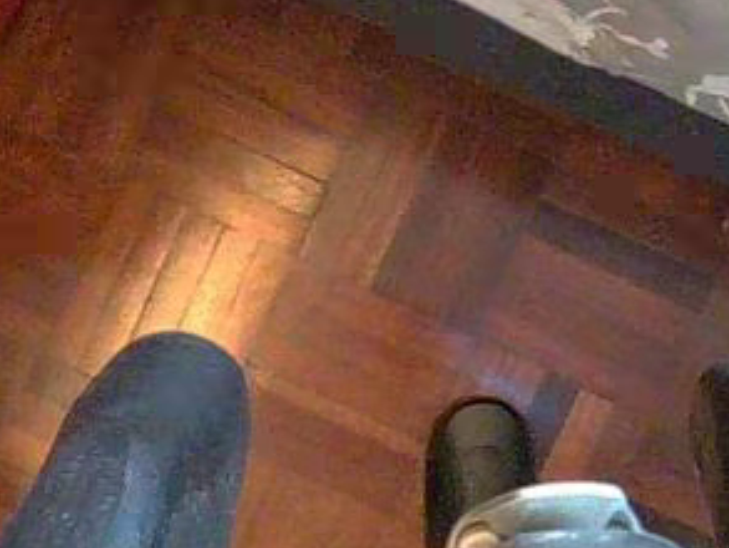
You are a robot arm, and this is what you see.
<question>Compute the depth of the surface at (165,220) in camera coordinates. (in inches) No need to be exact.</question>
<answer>Approximately 26 in.</answer>
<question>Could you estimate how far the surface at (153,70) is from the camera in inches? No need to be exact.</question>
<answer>Approximately 27 in.</answer>
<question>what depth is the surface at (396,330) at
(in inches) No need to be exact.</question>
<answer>Approximately 26 in.</answer>
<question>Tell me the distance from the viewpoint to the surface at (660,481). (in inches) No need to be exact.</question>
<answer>Approximately 25 in.</answer>
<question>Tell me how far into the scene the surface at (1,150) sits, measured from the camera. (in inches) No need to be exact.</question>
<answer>Approximately 27 in.</answer>
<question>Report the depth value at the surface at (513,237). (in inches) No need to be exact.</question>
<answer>Approximately 26 in.</answer>
